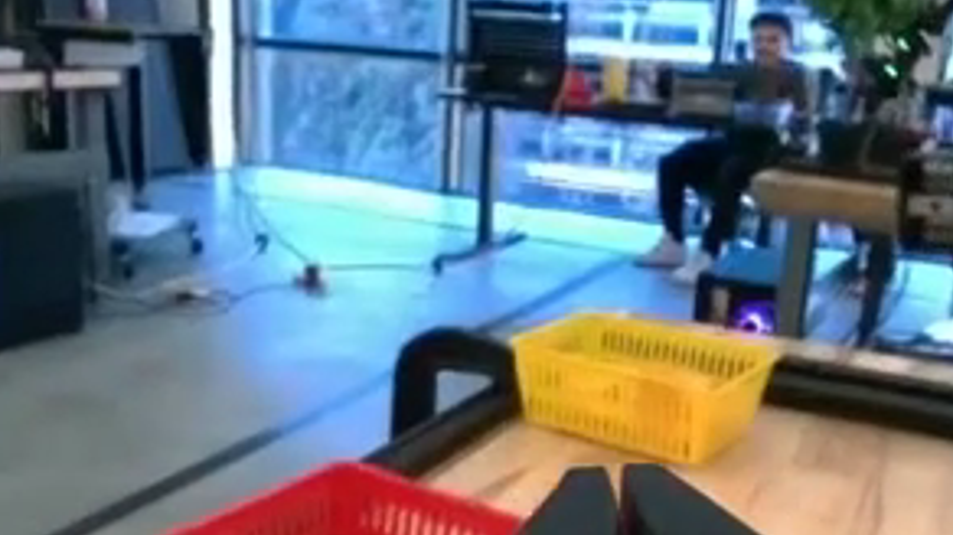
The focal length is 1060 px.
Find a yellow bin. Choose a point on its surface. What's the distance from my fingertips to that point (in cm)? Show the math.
Where the fingertips would meet: at (614, 515), depth ≈ 11.0 cm
Yellow bin: at (647, 386), depth ≈ 65.1 cm
Ahead = object depth - fingertip depth = 65.1 - 11.0 = 54.1 cm
Right of the fingertips ≈ 7.0 cm
Down from the fingertips ≈ 1.6 cm
Distance = √(ahead² + right² + down²) = √(54.1² + 7.0² + 1.6²) = 54.6 cm
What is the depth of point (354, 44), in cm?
514.0
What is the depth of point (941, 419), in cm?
73.1
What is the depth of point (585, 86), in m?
4.320
